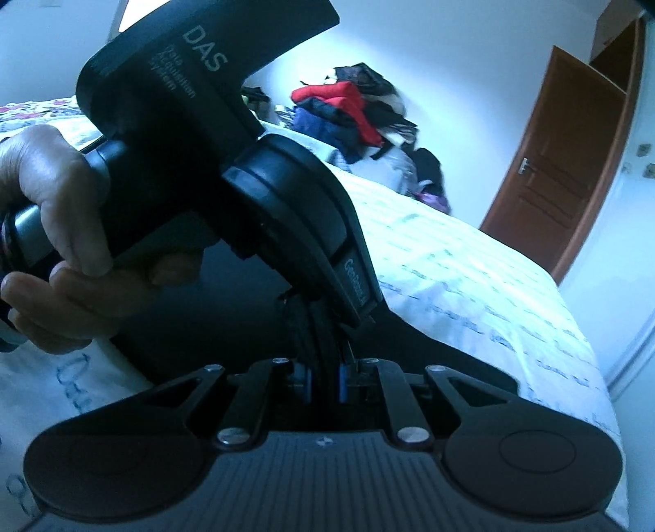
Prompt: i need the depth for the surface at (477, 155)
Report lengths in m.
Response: 2.0 m

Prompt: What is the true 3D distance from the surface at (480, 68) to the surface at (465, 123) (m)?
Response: 0.5 m

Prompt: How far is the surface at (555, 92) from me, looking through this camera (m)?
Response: 1.5 m

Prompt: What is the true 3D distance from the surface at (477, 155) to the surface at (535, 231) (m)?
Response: 0.8 m

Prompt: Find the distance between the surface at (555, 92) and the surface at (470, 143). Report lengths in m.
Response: 0.9 m

